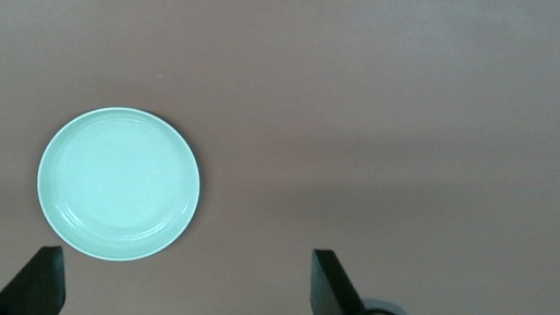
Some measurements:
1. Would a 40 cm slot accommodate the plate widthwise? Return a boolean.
true
